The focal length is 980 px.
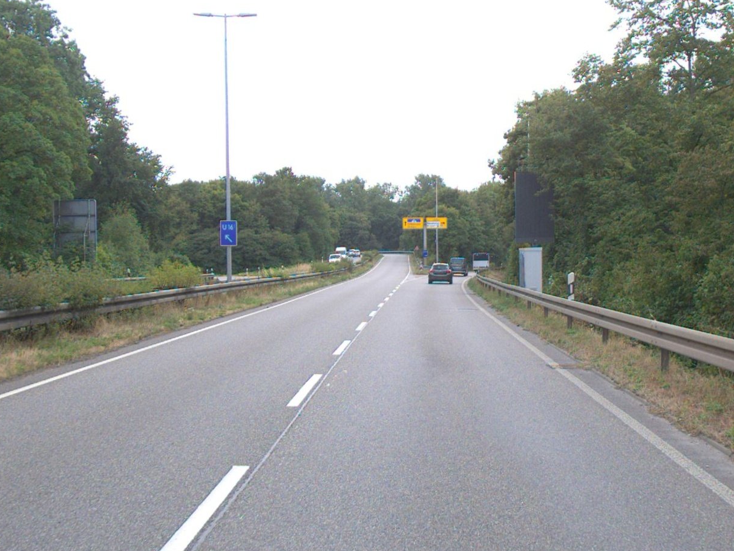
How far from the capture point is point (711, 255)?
2392cm

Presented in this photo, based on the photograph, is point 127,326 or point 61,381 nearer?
point 61,381

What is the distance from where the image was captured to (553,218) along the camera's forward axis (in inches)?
1586

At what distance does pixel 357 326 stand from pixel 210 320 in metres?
4.09

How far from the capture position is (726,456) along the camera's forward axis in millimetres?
7639

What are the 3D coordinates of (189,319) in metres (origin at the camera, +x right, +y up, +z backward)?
(-4.29, -1.01, -24.00)

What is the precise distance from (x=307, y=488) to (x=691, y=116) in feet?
112

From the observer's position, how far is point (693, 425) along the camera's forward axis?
29.2ft

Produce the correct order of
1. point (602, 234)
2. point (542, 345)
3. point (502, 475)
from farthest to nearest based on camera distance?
point (602, 234)
point (542, 345)
point (502, 475)

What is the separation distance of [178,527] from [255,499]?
70 centimetres

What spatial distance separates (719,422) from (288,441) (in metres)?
3.86

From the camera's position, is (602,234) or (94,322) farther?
(602,234)

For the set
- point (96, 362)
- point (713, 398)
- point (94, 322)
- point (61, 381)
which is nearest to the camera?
point (713, 398)

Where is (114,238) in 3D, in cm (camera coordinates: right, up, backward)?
(-1774, 247, -7024)

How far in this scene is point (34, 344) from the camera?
649 inches

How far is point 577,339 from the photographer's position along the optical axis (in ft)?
57.4

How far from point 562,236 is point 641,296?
2165 cm

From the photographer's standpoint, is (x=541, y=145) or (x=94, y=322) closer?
(x=94, y=322)

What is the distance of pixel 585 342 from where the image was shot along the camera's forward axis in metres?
16.9

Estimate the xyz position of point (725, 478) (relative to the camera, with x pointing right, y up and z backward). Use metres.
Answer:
(2.57, -1.39, -6.87)

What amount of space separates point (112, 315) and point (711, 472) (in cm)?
1589

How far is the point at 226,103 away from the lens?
36.8m

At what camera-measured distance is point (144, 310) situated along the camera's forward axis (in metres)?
22.7
